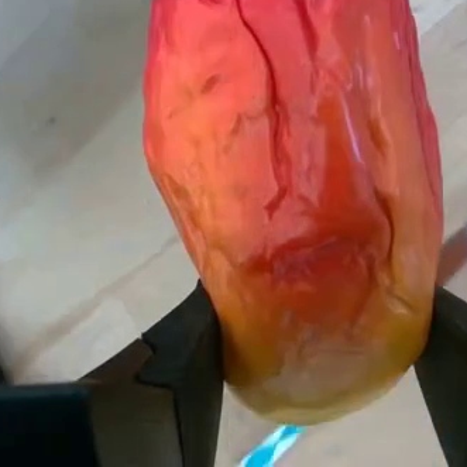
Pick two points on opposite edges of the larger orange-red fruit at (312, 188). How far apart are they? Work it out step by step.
Actual span ≈ 5.5 cm
Edge pixels: (162, 194), (441, 184)
Apparent span = √((441 - 162)² + (194 - 184)²) = 279 px
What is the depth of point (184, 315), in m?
0.085
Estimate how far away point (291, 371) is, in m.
0.084
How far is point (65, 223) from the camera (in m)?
0.328
